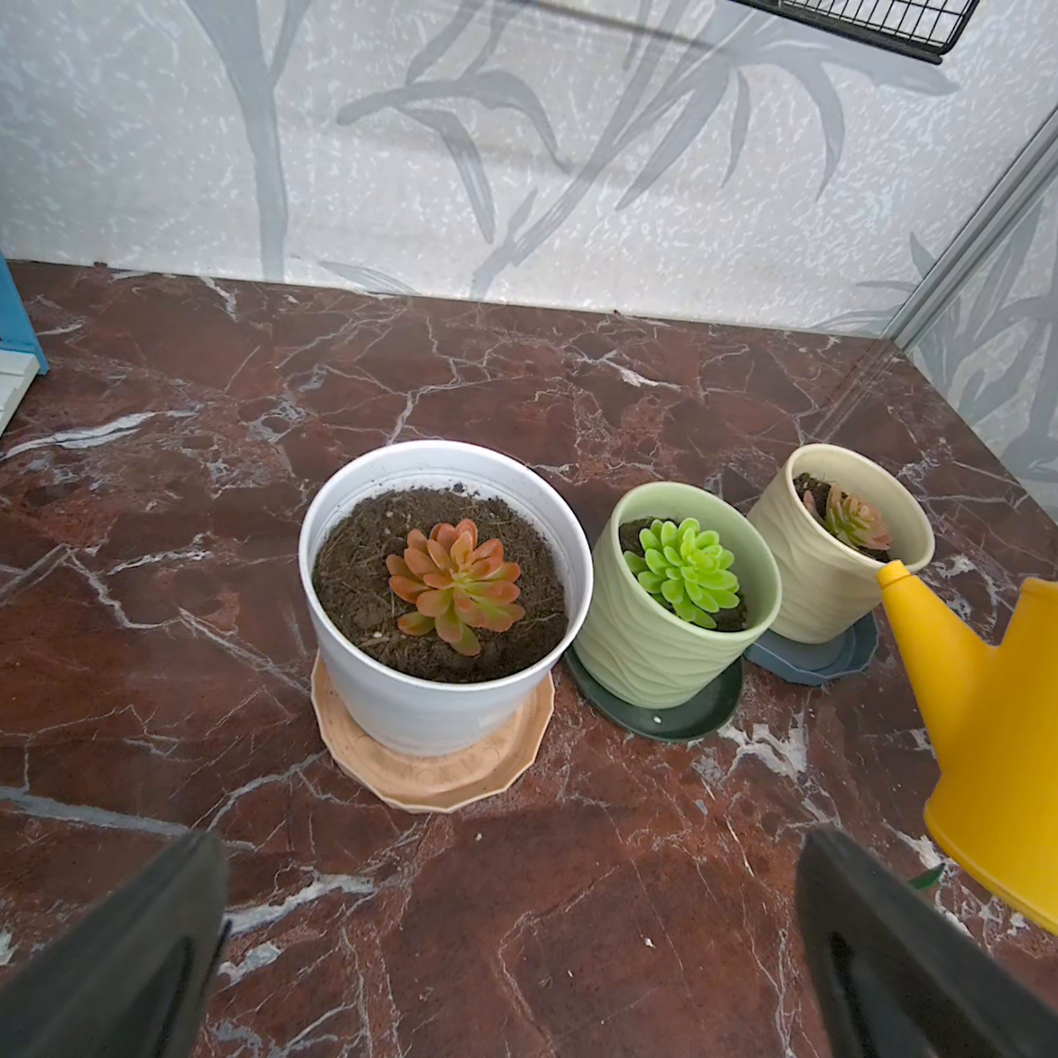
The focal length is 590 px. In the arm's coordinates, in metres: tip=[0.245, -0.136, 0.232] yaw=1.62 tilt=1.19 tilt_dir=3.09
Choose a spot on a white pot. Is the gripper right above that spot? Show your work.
White pot: pixel (424, 718)
Going straight down, the gripper lands at: (379, 994)
Offset right in the image ~ -0.001 m
Offset up in the image ~ 0.079 m
Image right, in the arm's axes = (cos(yaw), sin(yaw)) = (cos(1.62), sin(1.62)) = (-0.049, 0.999)
Image up, in the arm's axes = (-sin(yaw), cos(yaw)) = (-0.999, -0.049)
Move = offset right * image right + offset up * image up = -0.001 * (-0.049, 0.999) + 0.079 * (-0.999, -0.049) = (-0.079, -0.005) m
Target = tip + move = (0.245, -0.136) + (-0.079, -0.005) = (0.166, -0.141) m
Distance to move = sqrt((-0.079)**2 + (-0.005)**2) = 0.079 m
Lined up (within 0.02 m)? 0.079 >= 0.02, so no
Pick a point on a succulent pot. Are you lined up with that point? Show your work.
Succulent pot: pixel (647, 655)
Going straight down, the gripper lands at: (379, 994)
Offset right in the image ~ 0.121 m
Offset up in the image ~ 0.138 m
Image right, in the arm's axes = (cos(yaw), sin(yaw)) = (cos(1.62), sin(1.62)) = (-0.049, 0.999)
Image up, in the arm's axes = (-sin(yaw), cos(yaw)) = (-0.999, -0.049)
Move = offset right * image right + offset up * image up = 0.121 * (-0.049, 0.999) + 0.138 * (-0.999, -0.049) = (-0.144, 0.114) m
Target = tip + move = (0.245, -0.136) + (-0.144, 0.114) = (0.101, -0.022) m
Distance to move = sqrt((-0.144)**2 + 0.114**2) = 0.184 m
Lined up (within 0.02 m)? 0.184 >= 0.02, so no
